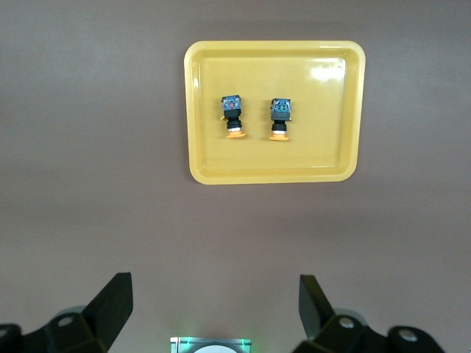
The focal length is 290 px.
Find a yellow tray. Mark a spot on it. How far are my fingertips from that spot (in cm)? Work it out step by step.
Where the fingertips would meet: at (218, 281), depth ≈ 16.4 cm
Yellow tray: at (319, 75), depth ≈ 55.3 cm
Forward = object depth − fingertip depth = 55.3 − 16.4 = 38.9 cm
Right of the fingertips ≈ 17.1 cm
Down from the fingertips ≈ -25.9 cm
Straight-line distance = √(forward² + right² + down²) = √(38.9² + 17.1² + (-25.9)²) = 49.8 cm
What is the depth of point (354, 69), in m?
0.541
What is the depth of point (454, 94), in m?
0.571
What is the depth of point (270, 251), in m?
0.634
